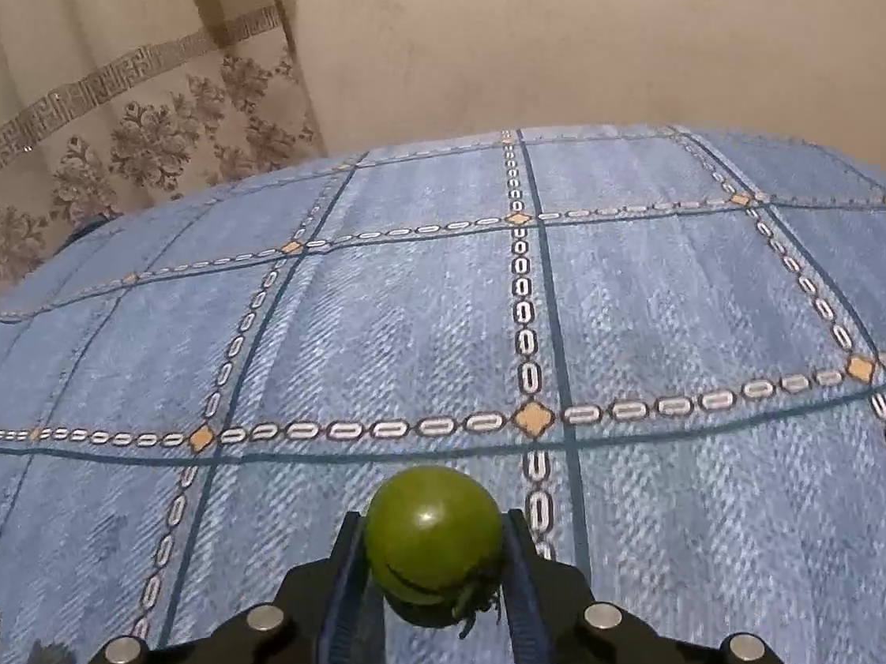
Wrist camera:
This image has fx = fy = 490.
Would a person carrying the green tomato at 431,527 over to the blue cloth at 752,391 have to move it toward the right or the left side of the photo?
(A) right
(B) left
A
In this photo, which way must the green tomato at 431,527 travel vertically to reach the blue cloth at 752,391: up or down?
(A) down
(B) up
B
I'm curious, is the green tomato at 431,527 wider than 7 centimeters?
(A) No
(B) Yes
A
